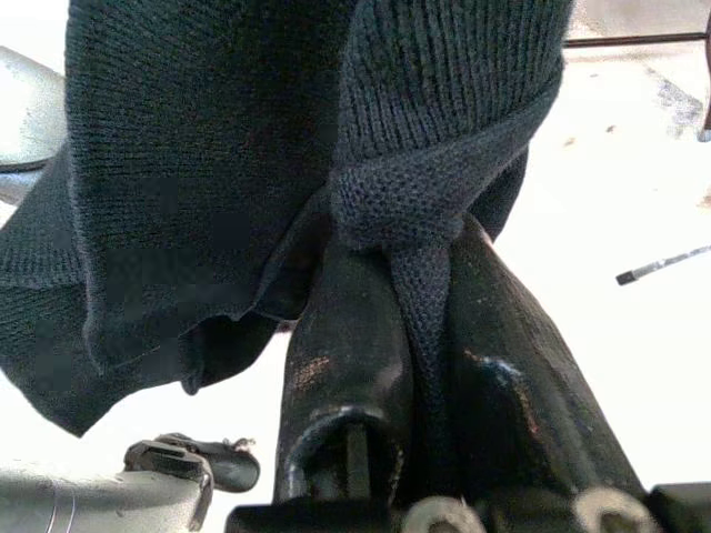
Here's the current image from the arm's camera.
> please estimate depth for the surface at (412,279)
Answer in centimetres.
Approximately 6.3 cm.
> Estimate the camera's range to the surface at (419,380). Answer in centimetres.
Approximately 6.1 cm.
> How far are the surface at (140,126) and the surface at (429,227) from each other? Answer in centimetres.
Approximately 4.9 cm.
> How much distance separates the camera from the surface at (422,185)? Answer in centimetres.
Approximately 6.0 cm.
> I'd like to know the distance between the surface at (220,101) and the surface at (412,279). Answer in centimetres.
Approximately 4.5 cm.
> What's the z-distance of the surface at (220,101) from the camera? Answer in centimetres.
Approximately 7.6 cm.
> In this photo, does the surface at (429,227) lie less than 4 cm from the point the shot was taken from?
No.
